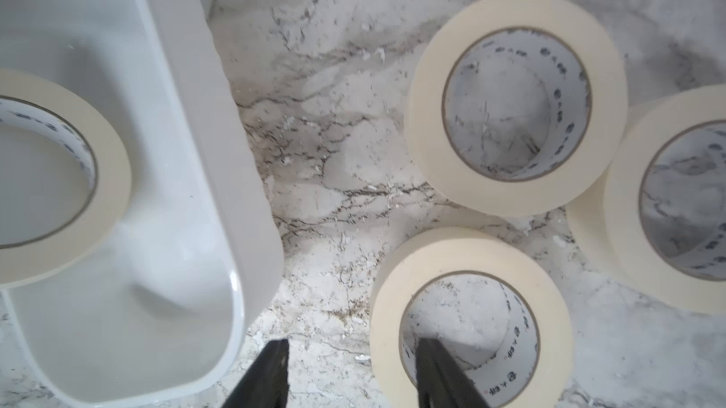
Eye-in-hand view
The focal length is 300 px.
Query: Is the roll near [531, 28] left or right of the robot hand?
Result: right
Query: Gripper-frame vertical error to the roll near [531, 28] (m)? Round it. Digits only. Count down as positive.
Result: -0.09
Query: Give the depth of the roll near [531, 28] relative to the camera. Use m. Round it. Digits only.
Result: 0.17
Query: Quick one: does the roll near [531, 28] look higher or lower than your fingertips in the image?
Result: higher
